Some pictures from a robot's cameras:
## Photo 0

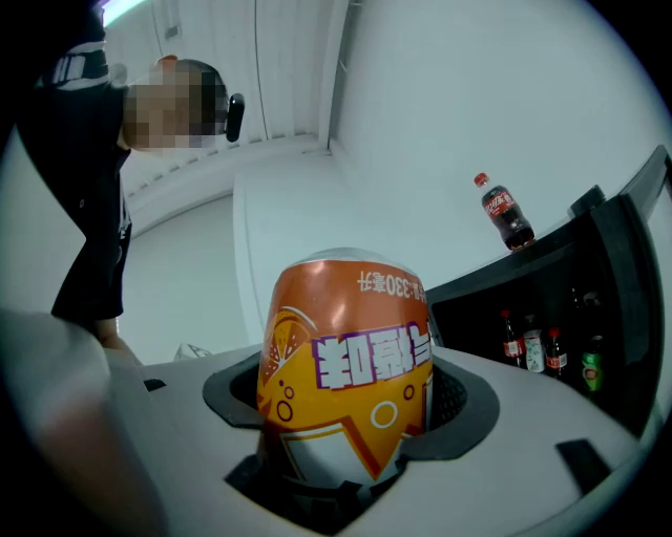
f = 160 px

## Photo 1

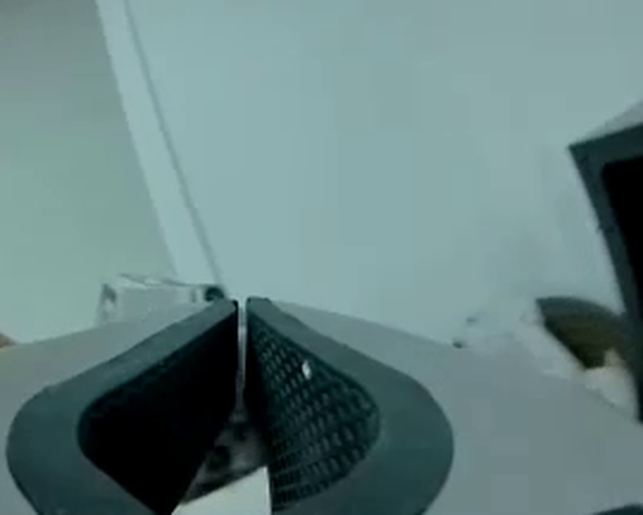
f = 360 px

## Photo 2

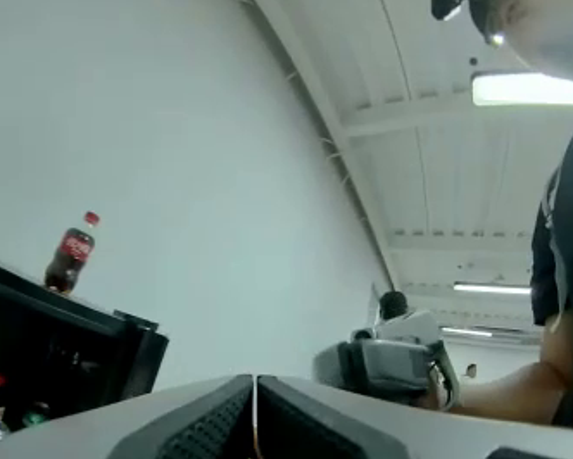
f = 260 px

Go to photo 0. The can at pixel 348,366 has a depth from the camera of 6.2 cm.
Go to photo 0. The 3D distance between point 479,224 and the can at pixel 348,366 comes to 71.6 cm.
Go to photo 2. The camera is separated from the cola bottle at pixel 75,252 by 37.6 cm.
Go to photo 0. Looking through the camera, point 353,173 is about 126.5 cm away.
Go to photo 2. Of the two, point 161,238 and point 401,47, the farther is point 401,47.
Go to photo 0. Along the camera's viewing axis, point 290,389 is 6.1 cm out.
